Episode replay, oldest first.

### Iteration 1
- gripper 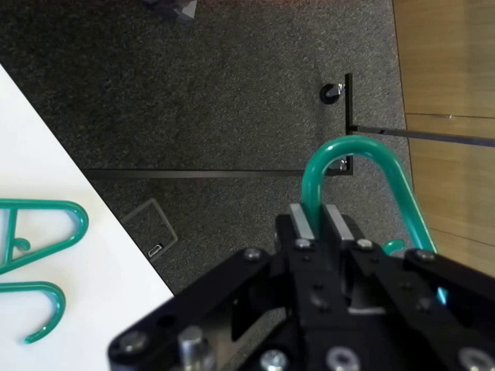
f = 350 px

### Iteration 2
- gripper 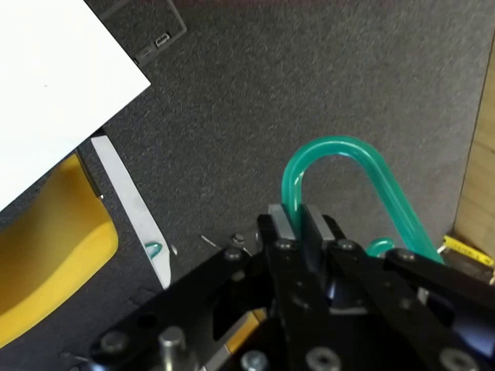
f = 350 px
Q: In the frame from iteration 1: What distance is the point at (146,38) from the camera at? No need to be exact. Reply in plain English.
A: Relative to the camera, the point at (146,38) sits at a depth of 1.1m.
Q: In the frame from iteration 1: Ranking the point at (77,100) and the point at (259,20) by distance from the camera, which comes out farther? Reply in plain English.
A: Between the point at (77,100) and the point at (259,20), the greater distance from the camera belongs to the point at (259,20).
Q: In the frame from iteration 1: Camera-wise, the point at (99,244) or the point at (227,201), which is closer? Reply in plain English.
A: From the camera's viewpoint, the closer of the point at (99,244) and the point at (227,201) is the point at (99,244).
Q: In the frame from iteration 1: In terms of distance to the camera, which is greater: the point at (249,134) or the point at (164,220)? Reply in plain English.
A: Checking the point at (249,134) against the point at (164,220), the farther from the camera turns out to be the point at (249,134).
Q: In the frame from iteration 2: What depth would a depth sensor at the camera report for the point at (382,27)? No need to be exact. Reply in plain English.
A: The z-distance from the camera to the point at (382,27) is 1.8m.
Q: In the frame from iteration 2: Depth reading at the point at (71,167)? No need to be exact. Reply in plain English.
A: The estimated depth of the point at (71,167) from the camera is 0.7m.
